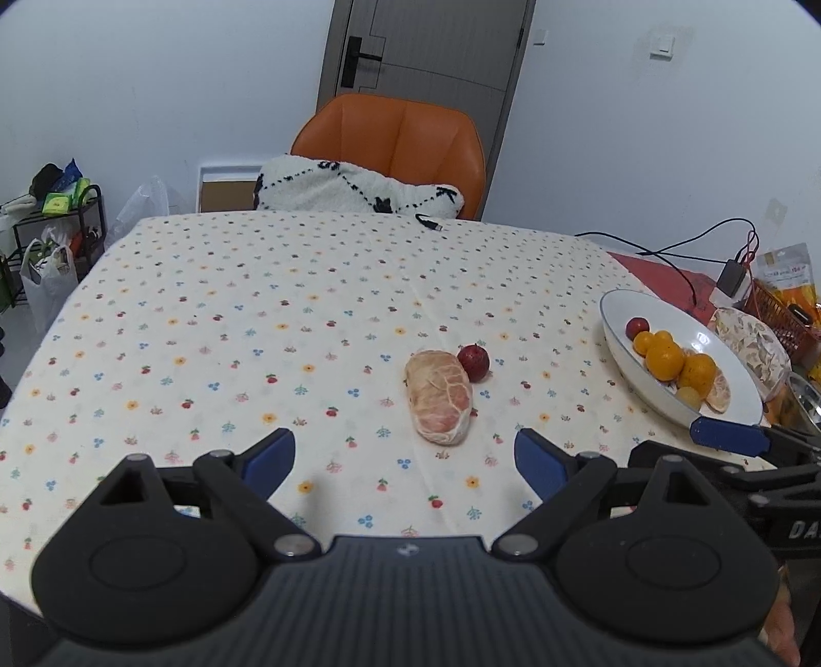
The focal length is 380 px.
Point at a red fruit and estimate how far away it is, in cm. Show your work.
Pixel: (474, 359)
Edges: (467, 345), (484, 376)
Size in the image = sqrt((484 - 467)^2 + (376 - 345)^2) = 35 px
Physical size ≈ 2.4 cm
Distance = focal length * physical size / size in the image = 380 * 2.4 / 35 = 26.1 cm
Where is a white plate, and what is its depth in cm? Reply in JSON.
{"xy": [620, 307], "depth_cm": 34.7}
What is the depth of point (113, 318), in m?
0.24
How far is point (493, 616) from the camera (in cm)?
4.3
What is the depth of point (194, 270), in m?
0.31
